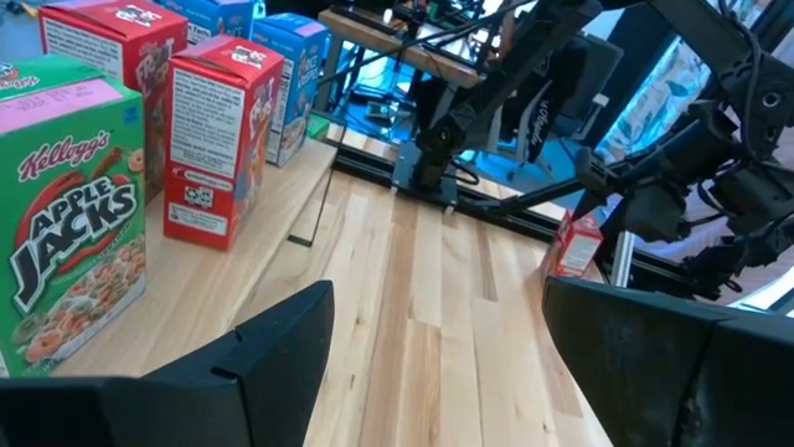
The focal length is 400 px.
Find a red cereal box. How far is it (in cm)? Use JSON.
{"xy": [225, 72], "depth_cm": 21.2}
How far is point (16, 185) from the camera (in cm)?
13.1
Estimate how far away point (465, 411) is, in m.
0.416
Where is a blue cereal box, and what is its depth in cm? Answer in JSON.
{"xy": [288, 32], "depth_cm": 32.0}
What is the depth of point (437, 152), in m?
0.691
